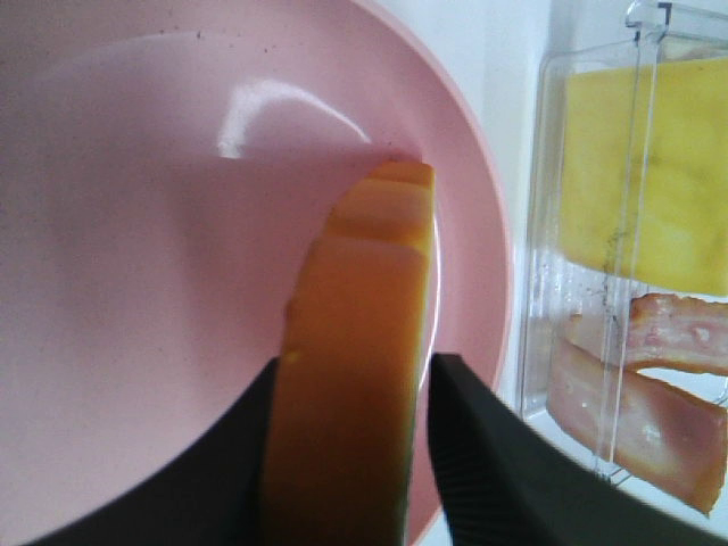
- What distance separates the point at (336, 105) from the camera? (in cm)
- 17.3 cm
- Next, the distance between the point at (336, 105) and the point at (462, 315). (in cm)
- 9.5 cm
- Who is nearer to the camera, the point at (449, 441) or the point at (27, 40)?
- the point at (449, 441)
- Depth-wise, the point at (462, 315) or the point at (278, 496): which comes first?
- the point at (278, 496)
